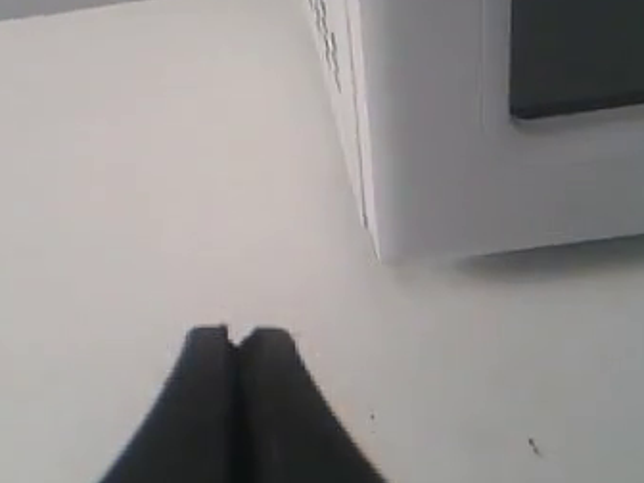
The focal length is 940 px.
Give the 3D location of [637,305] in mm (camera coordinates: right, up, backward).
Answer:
(116, -23, -372)

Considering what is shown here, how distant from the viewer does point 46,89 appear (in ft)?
1.82

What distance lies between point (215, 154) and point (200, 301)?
0.12 meters

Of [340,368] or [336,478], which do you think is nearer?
[336,478]

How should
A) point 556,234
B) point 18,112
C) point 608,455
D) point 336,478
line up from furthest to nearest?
point 18,112, point 556,234, point 608,455, point 336,478

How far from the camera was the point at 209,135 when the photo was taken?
49.4cm

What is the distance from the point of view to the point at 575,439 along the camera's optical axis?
1.048ft

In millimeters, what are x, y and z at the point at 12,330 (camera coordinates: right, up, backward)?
(-123, -36, -372)

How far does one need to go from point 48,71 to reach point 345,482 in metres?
0.54

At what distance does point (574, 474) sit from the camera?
0.31 meters

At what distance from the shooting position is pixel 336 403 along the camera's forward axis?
335 millimetres

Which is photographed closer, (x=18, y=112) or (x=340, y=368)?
(x=340, y=368)

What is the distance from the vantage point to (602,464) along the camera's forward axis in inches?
12.25

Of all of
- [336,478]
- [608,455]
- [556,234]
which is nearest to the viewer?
[336,478]

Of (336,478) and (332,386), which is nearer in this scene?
(336,478)

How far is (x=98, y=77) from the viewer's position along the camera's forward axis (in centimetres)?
56.5

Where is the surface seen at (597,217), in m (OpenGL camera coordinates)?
(0.105, 0.010, -0.380)

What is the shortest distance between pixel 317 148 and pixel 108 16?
257 millimetres

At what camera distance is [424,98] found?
32.8cm

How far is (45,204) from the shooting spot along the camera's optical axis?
448 mm

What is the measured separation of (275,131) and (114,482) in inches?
16.43

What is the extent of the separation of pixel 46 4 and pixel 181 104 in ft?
0.69

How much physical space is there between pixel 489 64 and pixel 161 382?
16.1 cm
